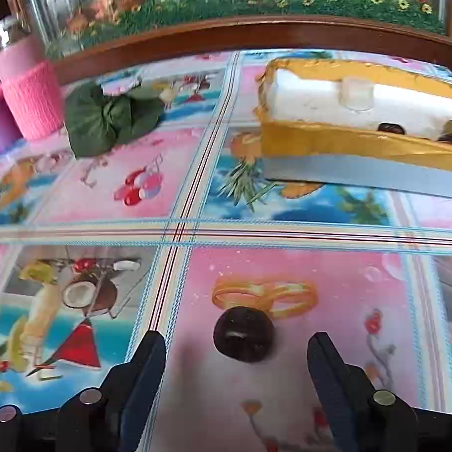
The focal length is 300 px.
If they were matching objects, which would take up more pixels in this wrist-camera shot, the smooth dark round fruit @ [243, 335] or the purple bottle @ [1, 131]? -> the smooth dark round fruit
Applying a synthetic depth-of-field filter focused right near the lens, which would lose more detail, the purple bottle @ [1, 131] or the smooth dark round fruit @ [243, 335]? -> the purple bottle
Which of the smooth dark round fruit @ [243, 335] or the purple bottle @ [1, 131] would come nearer the other if slid rightward in the camera's view? -> the purple bottle
After the smooth dark round fruit @ [243, 335] and the purple bottle @ [1, 131] trade places, the smooth dark round fruit @ [243, 335] ends up on which side of where it started in the image, right or left? -> left
